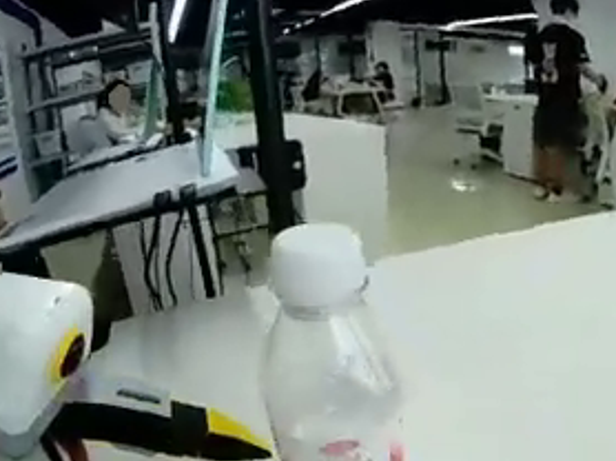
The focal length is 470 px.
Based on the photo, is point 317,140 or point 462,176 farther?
point 462,176

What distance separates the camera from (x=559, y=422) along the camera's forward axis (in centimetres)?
27.3

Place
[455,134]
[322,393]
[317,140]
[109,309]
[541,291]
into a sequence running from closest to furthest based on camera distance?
1. [322,393]
2. [541,291]
3. [317,140]
4. [109,309]
5. [455,134]

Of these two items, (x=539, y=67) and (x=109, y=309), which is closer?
(x=109, y=309)

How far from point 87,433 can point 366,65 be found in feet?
17.430

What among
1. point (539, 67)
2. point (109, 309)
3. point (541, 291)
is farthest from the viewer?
point (539, 67)

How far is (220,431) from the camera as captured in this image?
247 mm

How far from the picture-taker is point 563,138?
9.917 feet

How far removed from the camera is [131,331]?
1.549ft

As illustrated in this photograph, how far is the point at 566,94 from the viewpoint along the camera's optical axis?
2917 millimetres

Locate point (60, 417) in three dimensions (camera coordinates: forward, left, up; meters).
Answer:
(0.198, 0.127, -0.089)

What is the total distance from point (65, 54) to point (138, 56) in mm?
740

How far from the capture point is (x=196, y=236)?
1.525 meters

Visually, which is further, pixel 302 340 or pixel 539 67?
pixel 539 67

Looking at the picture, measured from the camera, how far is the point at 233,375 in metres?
0.379

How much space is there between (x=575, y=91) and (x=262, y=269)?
2516 millimetres

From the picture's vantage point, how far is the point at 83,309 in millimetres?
186

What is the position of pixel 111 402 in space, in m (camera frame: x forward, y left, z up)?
(0.223, 0.107, -0.088)

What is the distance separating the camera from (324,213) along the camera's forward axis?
1.987m

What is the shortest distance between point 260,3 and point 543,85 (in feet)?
10.526

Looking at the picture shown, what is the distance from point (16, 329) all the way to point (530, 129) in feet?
12.913

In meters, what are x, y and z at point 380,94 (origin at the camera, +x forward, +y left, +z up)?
(5.098, -0.785, 1.556)

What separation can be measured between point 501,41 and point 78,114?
443.9 cm
